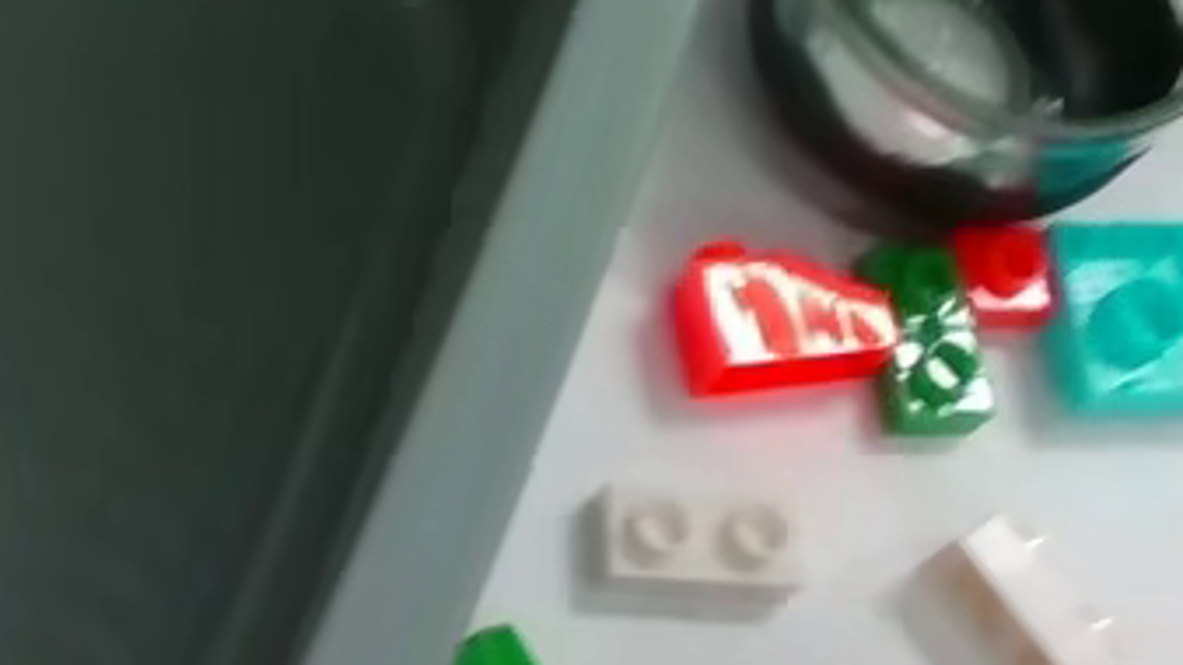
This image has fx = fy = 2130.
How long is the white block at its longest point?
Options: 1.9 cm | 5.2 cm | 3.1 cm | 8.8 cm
3.1 cm
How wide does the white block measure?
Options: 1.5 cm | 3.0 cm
1.5 cm
